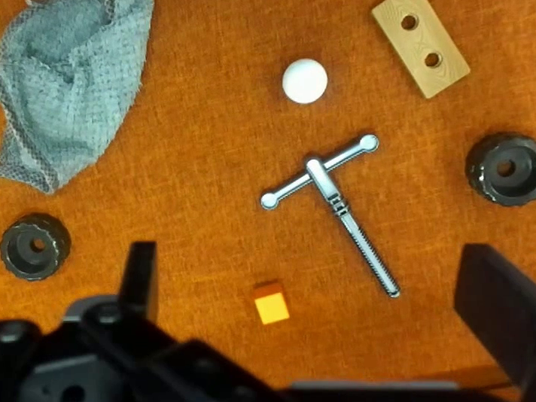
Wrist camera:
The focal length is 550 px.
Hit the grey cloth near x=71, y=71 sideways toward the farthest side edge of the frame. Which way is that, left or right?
Right
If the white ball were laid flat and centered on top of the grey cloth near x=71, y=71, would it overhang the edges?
No
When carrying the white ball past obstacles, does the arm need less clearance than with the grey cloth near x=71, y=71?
Yes
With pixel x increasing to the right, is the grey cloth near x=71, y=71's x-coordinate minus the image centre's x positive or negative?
Negative
